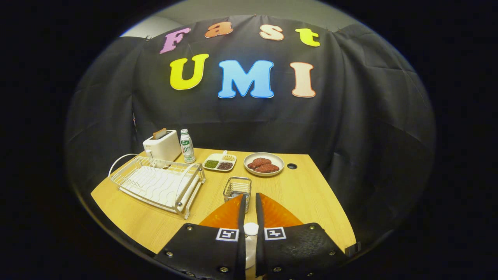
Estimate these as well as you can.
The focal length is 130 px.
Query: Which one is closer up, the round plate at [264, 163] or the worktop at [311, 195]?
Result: The worktop.
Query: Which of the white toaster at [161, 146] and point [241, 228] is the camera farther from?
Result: The white toaster at [161, 146].
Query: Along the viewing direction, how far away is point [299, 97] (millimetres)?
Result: 731 millimetres.
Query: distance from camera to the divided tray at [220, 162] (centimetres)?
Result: 62.9 centimetres.
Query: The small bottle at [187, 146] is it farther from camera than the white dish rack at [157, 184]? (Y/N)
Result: Y.
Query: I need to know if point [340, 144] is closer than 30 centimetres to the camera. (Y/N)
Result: N.
